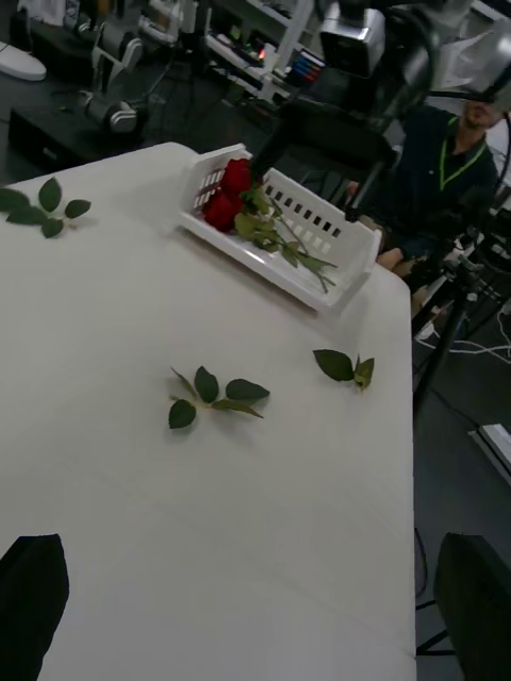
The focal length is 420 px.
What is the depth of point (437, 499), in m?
1.692
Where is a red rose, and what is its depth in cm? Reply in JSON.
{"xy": [220, 211], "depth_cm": 79.1}
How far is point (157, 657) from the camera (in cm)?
30.3
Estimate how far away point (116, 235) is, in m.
0.666
